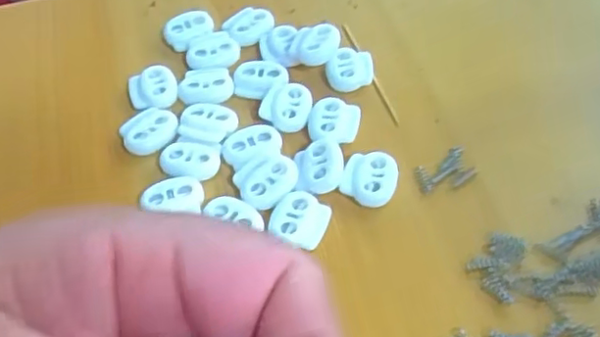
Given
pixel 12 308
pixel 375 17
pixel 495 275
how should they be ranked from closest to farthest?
pixel 12 308
pixel 495 275
pixel 375 17

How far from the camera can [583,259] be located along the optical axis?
0.664 feet

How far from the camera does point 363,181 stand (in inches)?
8.70

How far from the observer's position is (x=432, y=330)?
0.634 feet

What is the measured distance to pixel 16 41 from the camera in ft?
1.029

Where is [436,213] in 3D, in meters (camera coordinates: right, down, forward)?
(0.047, 0.015, 0.219)

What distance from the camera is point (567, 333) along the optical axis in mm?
188

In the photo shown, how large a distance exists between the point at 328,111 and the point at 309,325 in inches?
5.69

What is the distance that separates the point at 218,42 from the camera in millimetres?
269

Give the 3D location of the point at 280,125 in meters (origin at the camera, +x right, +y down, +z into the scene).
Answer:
(-0.007, -0.016, 0.241)

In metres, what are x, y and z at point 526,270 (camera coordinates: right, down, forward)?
(0.072, 0.032, 0.202)

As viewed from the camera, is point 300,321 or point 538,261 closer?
point 300,321

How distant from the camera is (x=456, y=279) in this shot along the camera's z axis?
20.3cm

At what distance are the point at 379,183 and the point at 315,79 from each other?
0.064 m

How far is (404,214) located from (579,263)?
57 millimetres

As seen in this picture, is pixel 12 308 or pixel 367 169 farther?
pixel 367 169

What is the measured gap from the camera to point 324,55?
25.6cm

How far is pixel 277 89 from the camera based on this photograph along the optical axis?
0.249 metres

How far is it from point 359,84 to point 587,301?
0.376ft

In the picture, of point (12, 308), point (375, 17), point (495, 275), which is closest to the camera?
point (12, 308)

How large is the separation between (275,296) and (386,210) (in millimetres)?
116

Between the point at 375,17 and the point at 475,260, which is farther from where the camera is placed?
the point at 375,17
